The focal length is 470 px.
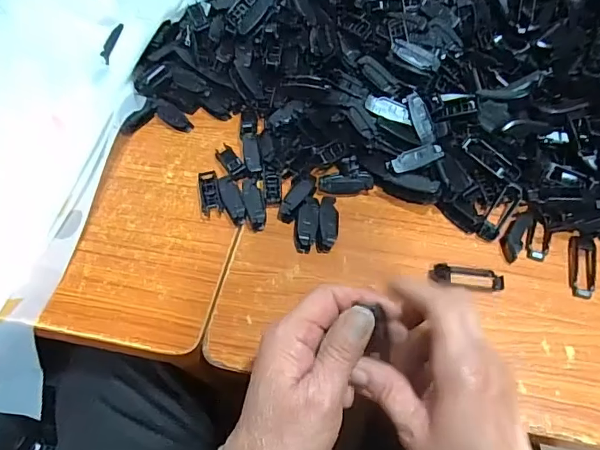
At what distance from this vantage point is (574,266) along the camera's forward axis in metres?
0.39

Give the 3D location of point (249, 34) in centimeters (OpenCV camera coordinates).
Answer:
(-5.2, -19.9, 49.0)

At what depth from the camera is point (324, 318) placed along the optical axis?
282mm

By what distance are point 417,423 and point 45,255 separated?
0.34 meters

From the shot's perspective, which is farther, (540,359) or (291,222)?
(291,222)

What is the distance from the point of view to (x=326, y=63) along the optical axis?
0.47 meters

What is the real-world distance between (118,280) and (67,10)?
0.31 metres

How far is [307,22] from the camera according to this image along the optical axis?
1.619 feet

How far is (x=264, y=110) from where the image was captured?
46.7cm

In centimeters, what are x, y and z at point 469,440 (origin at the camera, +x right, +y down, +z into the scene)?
(9.0, 11.4, 24.8)

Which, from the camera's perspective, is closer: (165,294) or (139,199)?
(165,294)

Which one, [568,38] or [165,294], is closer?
[165,294]

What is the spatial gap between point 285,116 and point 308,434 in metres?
0.30

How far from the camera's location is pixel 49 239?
0.43 meters

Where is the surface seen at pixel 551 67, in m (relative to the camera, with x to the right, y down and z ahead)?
(0.240, -0.150, 0.446)

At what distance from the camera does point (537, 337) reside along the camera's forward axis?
14.19 inches

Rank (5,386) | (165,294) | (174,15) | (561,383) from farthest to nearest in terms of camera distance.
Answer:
(174,15)
(5,386)
(165,294)
(561,383)

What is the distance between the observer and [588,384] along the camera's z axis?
34.2 centimetres

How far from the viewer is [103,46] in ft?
1.72

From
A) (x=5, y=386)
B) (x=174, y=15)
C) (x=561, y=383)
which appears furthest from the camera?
(x=174, y=15)

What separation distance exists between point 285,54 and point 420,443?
0.37 metres

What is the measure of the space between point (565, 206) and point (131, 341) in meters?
0.38

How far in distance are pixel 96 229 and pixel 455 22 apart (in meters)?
0.42
